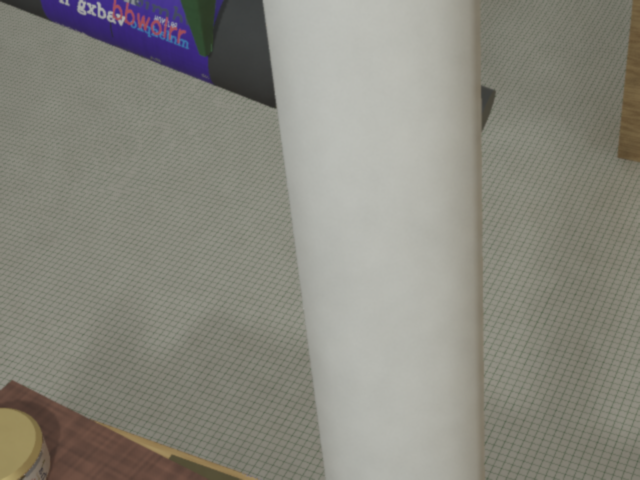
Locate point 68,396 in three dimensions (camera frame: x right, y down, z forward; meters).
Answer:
(-0.465, 0.290, 2.138)

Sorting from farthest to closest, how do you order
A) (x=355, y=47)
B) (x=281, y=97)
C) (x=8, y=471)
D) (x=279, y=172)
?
(x=279, y=172)
(x=8, y=471)
(x=281, y=97)
(x=355, y=47)

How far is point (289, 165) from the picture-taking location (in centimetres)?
34.2

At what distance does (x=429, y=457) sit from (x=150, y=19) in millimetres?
342

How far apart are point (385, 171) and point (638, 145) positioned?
2.310 m

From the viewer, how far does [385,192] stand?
32.7 cm

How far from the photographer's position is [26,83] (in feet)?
9.958

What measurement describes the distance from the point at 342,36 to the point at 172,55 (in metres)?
0.366

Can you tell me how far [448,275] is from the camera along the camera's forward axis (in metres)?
0.352

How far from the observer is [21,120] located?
2896 mm

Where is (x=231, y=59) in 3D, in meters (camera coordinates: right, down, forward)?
(-0.048, -0.099, 0.633)

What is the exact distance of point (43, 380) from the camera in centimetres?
217.6

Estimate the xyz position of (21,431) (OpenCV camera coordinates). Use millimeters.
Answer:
(-226, 145, 876)

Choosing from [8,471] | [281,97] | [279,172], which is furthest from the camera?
[279,172]

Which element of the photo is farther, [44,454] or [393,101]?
[44,454]

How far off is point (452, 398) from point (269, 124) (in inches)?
95.90

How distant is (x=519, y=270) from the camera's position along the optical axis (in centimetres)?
230.8

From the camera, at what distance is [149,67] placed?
10.000 ft

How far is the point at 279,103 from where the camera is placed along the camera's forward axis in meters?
0.331

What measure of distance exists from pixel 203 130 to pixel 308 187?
2.485 metres

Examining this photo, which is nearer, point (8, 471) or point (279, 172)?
point (8, 471)

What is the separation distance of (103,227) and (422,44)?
2280 mm

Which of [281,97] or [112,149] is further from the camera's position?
[112,149]
